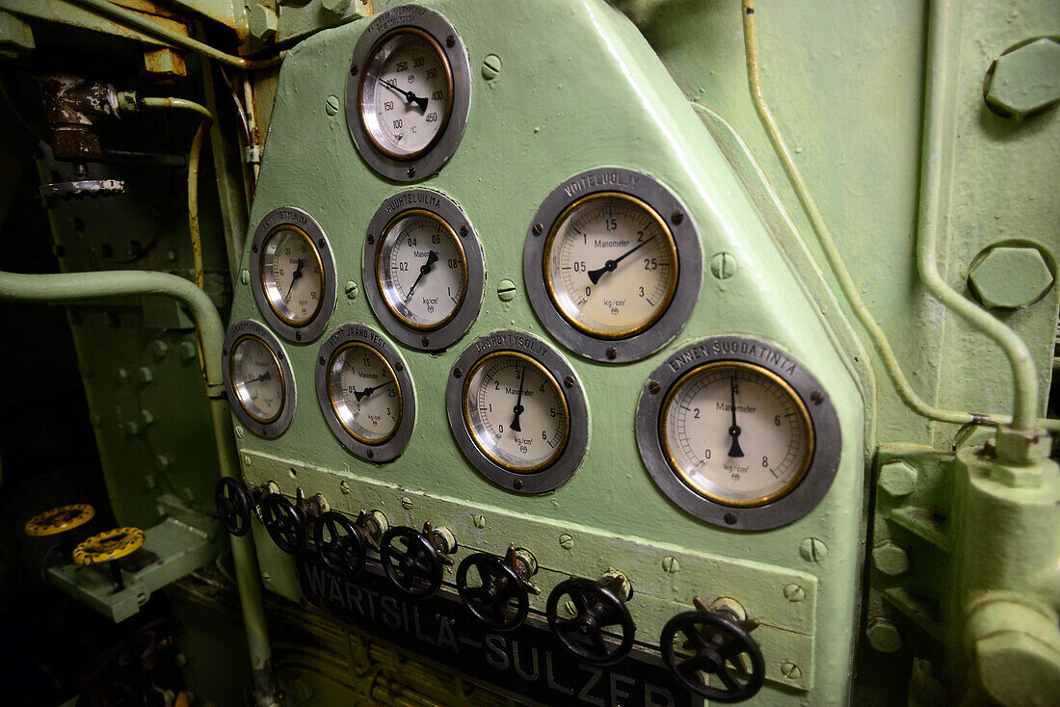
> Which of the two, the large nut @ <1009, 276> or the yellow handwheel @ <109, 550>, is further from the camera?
yellow handwheel
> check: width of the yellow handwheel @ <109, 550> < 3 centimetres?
nope
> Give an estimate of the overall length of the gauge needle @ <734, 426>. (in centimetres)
5.3
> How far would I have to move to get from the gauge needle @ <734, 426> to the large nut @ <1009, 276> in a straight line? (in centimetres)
21.0
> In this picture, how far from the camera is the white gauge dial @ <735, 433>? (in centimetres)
42.1
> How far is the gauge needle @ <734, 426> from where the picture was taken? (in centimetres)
42.1
